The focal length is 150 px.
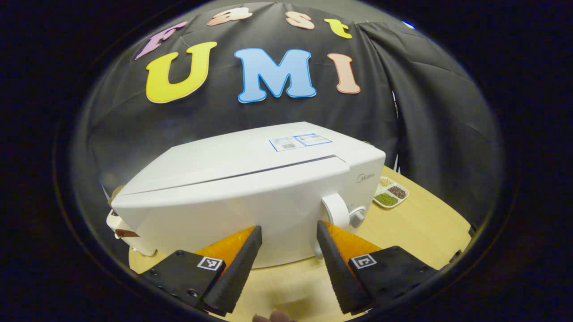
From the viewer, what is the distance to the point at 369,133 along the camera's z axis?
75.3cm

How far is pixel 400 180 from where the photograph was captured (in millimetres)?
463

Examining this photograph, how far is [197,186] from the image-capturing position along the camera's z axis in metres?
0.127

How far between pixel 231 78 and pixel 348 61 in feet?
2.213

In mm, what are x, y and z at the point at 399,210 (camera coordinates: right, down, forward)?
(369, 178, 337)

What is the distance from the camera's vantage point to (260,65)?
1.596ft

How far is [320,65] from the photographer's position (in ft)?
1.839

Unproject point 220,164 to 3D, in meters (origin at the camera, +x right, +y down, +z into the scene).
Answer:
(-0.085, 0.003, 0.168)

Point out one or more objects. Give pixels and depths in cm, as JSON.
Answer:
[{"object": "white microwave", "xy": [250, 188], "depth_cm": 12.6}]

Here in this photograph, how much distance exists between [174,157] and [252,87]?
1.562 feet

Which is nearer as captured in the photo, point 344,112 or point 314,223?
point 314,223

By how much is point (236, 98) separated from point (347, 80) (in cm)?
60.1

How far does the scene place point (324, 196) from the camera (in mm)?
156

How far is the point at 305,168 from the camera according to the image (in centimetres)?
14.9

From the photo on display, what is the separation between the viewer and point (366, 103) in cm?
69.1

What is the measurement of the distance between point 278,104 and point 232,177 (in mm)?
538

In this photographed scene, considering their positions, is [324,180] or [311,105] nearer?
[324,180]

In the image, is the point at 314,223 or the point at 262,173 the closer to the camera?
the point at 262,173
